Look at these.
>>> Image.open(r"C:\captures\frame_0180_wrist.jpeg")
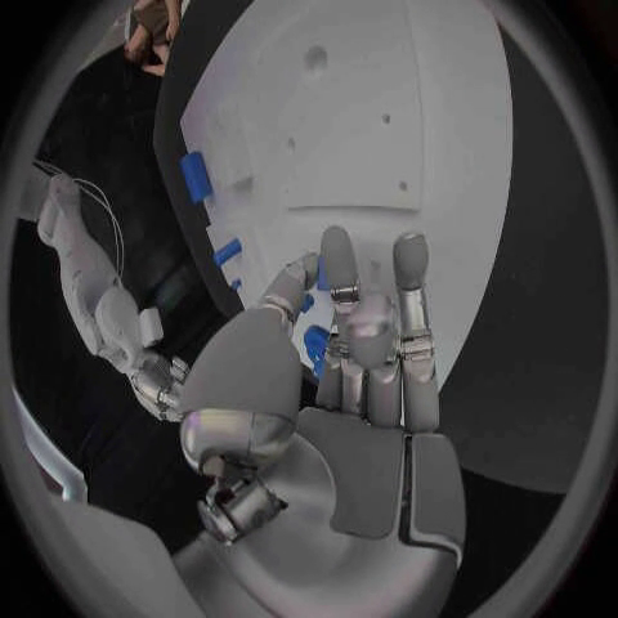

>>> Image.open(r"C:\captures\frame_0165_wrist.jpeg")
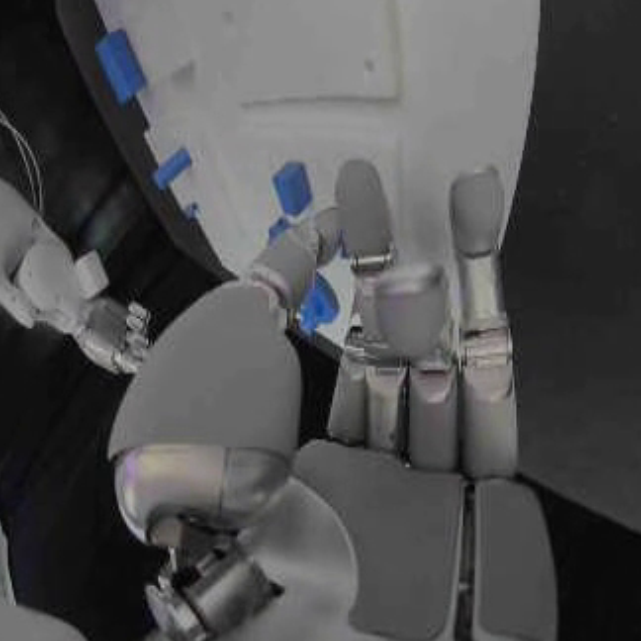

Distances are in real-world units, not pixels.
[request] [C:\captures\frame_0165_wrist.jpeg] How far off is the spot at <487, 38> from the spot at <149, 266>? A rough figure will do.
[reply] approx. 153 cm
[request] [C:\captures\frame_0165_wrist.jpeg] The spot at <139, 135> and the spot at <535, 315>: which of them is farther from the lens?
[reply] the spot at <139, 135>
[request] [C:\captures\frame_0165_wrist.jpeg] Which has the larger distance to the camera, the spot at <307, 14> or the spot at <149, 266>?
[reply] the spot at <149, 266>
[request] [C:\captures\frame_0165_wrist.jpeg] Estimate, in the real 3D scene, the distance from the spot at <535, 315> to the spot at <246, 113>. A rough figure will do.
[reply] approx. 20 cm
